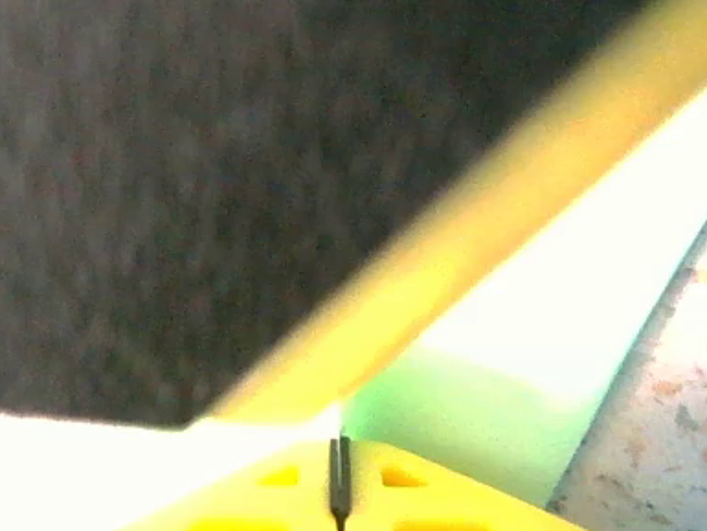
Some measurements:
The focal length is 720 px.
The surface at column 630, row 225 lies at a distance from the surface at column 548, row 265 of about 0.010 m.
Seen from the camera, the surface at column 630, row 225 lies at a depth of 0.080 m.
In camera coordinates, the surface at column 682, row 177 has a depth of 0.076 m.
